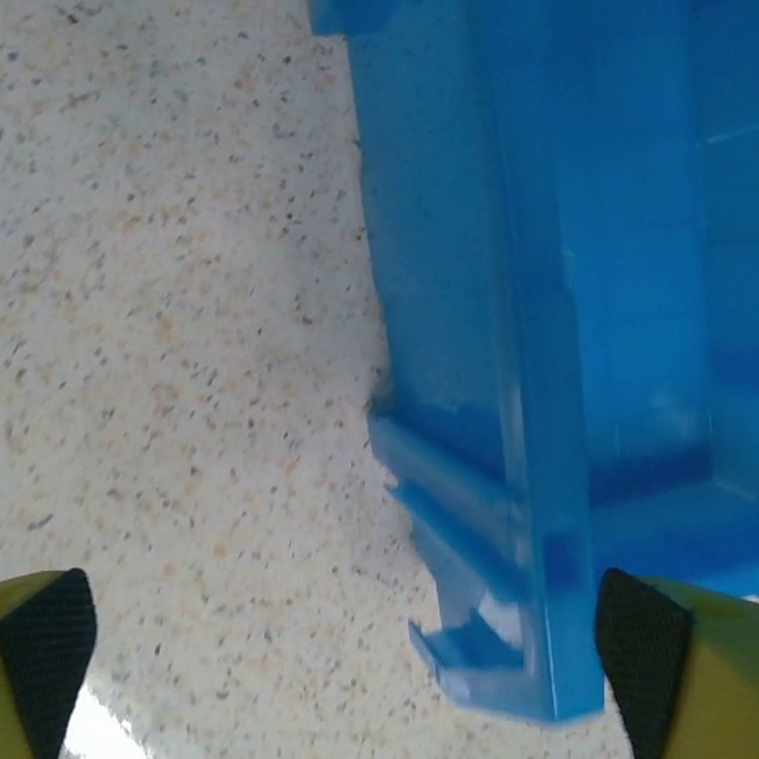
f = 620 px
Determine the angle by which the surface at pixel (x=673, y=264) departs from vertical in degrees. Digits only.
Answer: 86
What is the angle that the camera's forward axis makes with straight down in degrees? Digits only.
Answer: 18
